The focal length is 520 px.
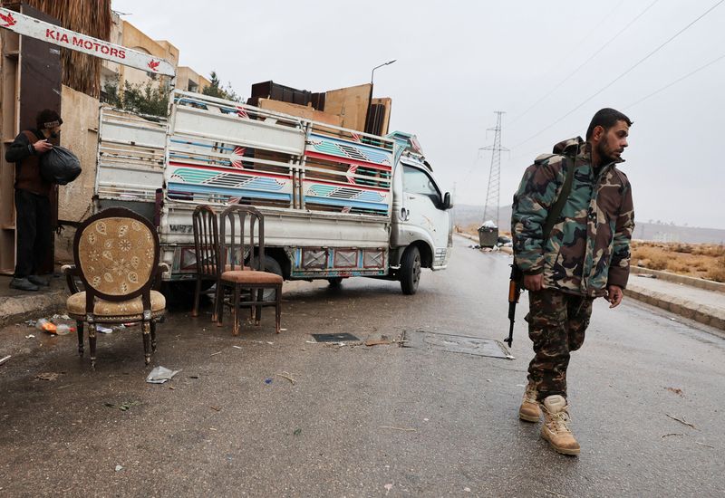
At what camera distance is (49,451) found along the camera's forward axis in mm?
2588

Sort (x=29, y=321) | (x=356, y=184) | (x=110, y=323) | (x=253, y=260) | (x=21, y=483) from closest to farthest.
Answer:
(x=21, y=483)
(x=110, y=323)
(x=29, y=321)
(x=253, y=260)
(x=356, y=184)

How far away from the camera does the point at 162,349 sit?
14.9 ft

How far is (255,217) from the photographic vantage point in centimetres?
600

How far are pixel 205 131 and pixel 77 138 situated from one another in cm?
337

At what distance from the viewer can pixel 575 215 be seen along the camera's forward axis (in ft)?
10.4

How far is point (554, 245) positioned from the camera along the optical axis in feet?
10.5

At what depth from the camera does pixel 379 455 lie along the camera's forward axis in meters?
2.81

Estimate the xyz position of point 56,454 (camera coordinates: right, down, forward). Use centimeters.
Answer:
(-149, 101, 255)

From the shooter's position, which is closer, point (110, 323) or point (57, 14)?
point (110, 323)

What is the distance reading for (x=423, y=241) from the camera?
28.9 feet

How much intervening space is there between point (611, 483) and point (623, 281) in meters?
1.23

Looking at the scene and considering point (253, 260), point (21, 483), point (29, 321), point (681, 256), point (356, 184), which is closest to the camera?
point (21, 483)

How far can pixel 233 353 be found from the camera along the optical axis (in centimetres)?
459

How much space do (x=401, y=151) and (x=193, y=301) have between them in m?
3.93

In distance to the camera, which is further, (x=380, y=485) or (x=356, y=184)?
(x=356, y=184)

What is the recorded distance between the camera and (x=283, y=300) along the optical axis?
758cm

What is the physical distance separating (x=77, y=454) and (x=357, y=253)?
5.31m

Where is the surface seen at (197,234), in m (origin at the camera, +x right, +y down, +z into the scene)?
(-1.82, -0.16, 5.75)

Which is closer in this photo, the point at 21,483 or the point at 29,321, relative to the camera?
the point at 21,483

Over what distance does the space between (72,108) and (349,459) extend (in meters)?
7.19

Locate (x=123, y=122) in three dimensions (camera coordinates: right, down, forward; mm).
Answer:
(-3576, -1893, 7824)

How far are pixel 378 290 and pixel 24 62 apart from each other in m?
6.03
